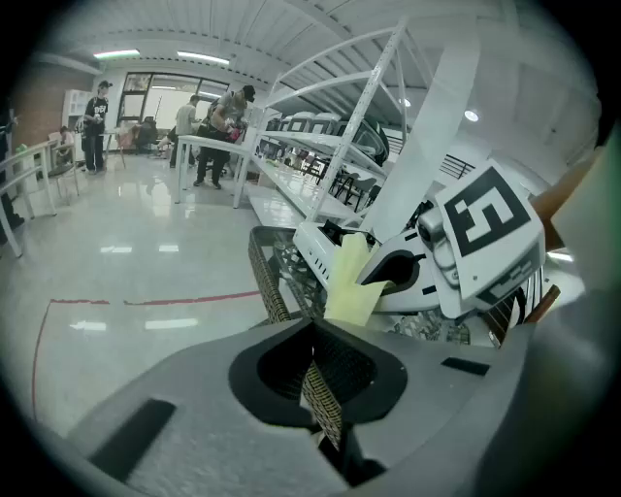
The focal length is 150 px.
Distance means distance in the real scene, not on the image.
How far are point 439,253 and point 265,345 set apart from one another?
146mm

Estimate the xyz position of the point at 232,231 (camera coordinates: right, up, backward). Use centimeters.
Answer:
(-77.6, 13.8, -136.5)

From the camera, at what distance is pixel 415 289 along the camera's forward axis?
0.118m

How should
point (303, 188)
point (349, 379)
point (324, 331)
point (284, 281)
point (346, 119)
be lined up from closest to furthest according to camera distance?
point (349, 379)
point (324, 331)
point (284, 281)
point (346, 119)
point (303, 188)

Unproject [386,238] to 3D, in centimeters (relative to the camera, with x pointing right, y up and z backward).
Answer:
(54.8, 4.9, -97.6)

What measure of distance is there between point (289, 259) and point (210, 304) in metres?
0.734

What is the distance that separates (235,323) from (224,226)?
40.47 inches

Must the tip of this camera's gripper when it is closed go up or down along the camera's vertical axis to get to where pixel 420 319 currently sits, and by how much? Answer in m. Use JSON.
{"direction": "down", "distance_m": 0.166}

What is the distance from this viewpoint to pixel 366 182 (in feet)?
7.431

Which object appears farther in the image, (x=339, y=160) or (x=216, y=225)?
(x=216, y=225)

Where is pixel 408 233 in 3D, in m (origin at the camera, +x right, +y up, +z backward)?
(0.115, 0.014, -0.151)

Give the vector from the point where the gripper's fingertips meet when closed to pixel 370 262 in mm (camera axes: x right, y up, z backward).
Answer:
(70, 31, -70)

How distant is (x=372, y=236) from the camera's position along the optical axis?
1.380 ft

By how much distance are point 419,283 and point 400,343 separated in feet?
0.255

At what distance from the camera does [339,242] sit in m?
0.305

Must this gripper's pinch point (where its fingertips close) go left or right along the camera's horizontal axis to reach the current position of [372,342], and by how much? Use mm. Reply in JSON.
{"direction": "right", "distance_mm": 26}

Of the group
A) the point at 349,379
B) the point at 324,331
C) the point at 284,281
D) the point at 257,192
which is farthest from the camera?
the point at 257,192

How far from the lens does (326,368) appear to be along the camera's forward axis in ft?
0.273

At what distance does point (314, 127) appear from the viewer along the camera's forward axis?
0.983 m

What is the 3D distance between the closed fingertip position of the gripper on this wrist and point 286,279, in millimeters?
191

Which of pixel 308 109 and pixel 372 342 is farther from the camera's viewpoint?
pixel 308 109

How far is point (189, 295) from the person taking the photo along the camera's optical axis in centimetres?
70.9

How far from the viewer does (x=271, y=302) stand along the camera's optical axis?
0.230m

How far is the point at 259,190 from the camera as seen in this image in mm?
2250

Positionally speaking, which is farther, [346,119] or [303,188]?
[303,188]

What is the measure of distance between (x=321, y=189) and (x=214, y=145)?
4.708 feet

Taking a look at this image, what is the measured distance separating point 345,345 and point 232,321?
871mm
